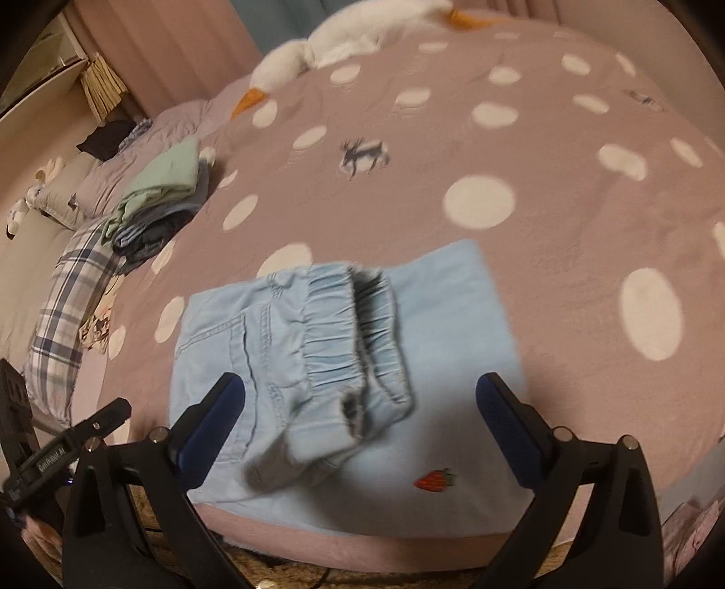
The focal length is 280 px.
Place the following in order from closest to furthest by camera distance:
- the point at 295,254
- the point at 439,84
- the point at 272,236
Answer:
the point at 295,254 → the point at 272,236 → the point at 439,84

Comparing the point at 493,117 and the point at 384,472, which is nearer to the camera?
the point at 384,472

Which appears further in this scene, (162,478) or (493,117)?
(493,117)

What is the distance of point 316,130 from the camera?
0.451 m

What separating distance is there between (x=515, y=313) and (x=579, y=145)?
9.66 inches

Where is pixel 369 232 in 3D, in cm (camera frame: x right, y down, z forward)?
(0.5, -5.7, 25.0)

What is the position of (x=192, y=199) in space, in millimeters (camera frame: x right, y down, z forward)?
(-334, -185, 443)

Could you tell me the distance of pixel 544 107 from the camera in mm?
271

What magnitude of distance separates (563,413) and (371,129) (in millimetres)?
425

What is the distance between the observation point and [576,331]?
138 mm

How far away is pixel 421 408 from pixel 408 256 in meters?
0.117

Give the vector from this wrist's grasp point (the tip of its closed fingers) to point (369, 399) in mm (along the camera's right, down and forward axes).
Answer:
(2, 19, 9)

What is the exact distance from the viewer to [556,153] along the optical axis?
219 millimetres

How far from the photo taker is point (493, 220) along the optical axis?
206 mm

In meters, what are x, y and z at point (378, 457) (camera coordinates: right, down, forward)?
(0.009, 0.097, 0.145)

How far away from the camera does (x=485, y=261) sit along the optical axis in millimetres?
190

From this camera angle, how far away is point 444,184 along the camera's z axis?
0.819ft

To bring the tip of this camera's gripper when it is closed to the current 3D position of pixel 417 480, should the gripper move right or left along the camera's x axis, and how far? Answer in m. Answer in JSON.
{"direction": "right", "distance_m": 0.029}

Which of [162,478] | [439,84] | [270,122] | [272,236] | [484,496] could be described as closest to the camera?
[162,478]

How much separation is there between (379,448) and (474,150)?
303 millimetres

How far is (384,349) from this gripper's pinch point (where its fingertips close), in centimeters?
3.6

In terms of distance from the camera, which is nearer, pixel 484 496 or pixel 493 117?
pixel 484 496

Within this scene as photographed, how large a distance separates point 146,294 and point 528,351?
541 mm

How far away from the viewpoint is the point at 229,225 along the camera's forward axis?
0.368 meters

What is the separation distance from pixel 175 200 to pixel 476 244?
0.513m

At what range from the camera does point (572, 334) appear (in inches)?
5.46

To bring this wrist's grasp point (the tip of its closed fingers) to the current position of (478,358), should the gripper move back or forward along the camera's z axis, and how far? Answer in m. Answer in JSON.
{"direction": "forward", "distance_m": 0.025}
